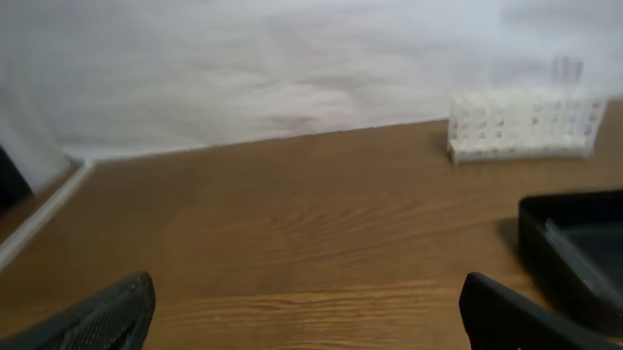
Query: Picture-wise, does getting the black tray at (x=569, y=223) to the white perforated rack at (x=511, y=122) require moving it down or up?
Result: Up
Query: Looking at the gripper camera image, is the white perforated rack at (x=511, y=122) wider than 6 inches?
Result: No
